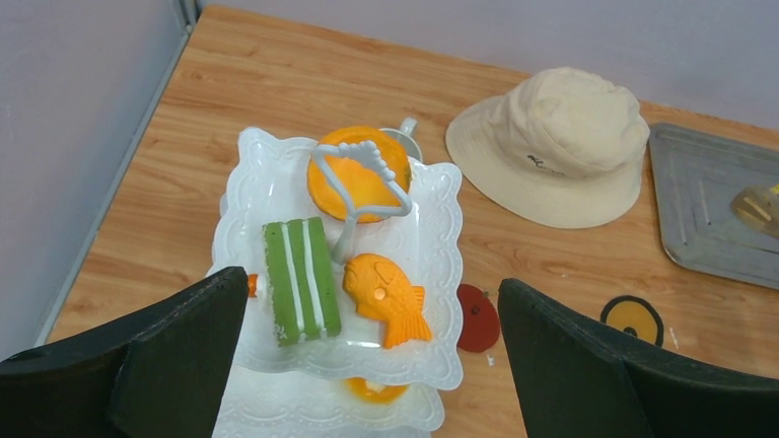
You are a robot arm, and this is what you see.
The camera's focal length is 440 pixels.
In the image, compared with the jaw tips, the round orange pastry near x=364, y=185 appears higher.
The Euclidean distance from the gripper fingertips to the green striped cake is 8.7 cm.
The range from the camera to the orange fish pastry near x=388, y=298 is 24.6 cm.
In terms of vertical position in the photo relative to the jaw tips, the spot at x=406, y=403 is further down.
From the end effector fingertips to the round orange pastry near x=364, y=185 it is 11.1 cm.
